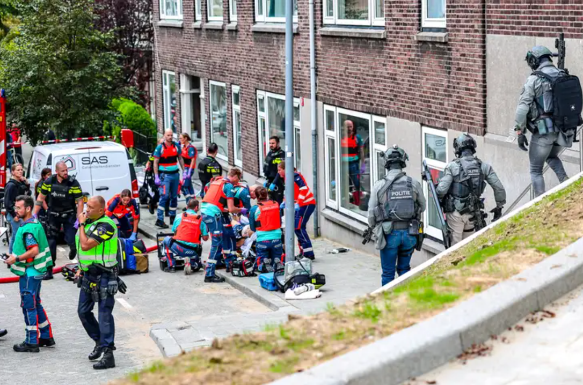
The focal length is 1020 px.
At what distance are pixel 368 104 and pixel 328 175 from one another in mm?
2500

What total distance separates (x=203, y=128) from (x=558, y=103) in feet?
57.7

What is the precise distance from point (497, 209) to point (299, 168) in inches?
354

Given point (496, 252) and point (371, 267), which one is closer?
point (496, 252)

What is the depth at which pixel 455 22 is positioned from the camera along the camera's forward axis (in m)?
13.8

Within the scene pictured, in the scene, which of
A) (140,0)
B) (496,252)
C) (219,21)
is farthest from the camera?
(140,0)

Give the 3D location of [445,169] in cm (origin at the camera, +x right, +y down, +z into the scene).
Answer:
(173, -26, 1149)

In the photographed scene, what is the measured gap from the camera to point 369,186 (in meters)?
17.2

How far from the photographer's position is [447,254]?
32.6ft

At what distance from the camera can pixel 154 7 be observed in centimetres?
2978

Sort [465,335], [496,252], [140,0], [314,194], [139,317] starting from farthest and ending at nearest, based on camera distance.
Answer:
[140,0] > [314,194] > [139,317] > [496,252] > [465,335]

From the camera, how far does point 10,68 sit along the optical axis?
80.9 feet

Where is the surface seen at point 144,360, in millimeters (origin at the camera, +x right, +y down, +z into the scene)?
(-1542, 1767, 10750)

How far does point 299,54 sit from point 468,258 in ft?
37.2

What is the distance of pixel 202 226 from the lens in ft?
51.4

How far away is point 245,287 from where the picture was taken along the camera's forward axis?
47.1ft

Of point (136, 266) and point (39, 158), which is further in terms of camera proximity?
point (39, 158)

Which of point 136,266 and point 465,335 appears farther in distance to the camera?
point 136,266

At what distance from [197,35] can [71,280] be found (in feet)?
37.7

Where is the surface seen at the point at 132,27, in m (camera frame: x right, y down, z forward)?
(-5.25, -5.48, 33.88)

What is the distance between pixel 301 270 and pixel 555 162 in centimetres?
395

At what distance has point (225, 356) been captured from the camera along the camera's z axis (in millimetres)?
5875

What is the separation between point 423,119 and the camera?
14.9m
